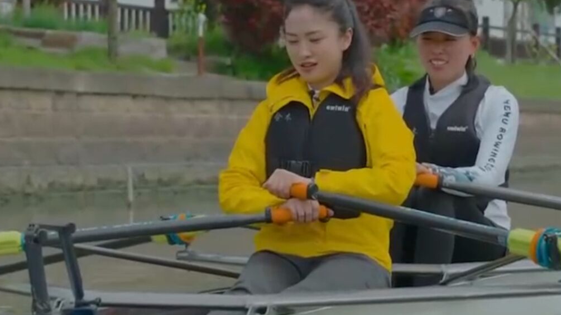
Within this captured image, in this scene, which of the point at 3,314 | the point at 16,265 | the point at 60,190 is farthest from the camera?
the point at 60,190

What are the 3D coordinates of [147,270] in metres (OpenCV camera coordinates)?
(-0.81, 0.69, 8.63)

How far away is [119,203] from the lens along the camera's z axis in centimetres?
1300

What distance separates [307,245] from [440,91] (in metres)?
1.44

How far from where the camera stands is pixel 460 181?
5725mm

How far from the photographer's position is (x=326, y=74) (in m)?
4.94

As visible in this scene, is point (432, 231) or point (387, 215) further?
point (432, 231)

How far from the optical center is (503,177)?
5.99 meters

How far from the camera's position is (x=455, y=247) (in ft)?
20.1

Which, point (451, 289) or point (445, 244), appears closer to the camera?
point (451, 289)

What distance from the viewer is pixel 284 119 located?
5024 mm

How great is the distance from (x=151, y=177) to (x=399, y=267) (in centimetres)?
884

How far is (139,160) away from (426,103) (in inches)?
336

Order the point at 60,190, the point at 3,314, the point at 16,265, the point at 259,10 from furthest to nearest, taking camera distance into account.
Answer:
the point at 259,10
the point at 60,190
the point at 3,314
the point at 16,265

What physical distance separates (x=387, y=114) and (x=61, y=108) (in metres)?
9.32

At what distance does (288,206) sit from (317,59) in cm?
53

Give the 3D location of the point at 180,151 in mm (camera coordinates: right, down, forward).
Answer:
(-1065, -65, 15117)

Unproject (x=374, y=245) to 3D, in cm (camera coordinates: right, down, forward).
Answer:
(33, 31, 498)

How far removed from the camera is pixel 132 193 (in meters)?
13.7

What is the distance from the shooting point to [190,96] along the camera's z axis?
50.9 ft

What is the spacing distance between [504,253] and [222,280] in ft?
7.26

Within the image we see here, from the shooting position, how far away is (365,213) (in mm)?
4800
